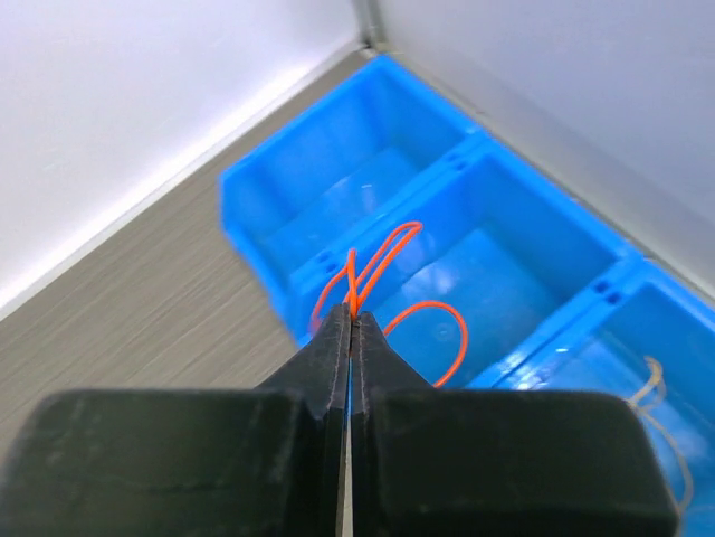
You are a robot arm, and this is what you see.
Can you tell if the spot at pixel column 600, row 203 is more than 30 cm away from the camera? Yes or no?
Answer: Yes
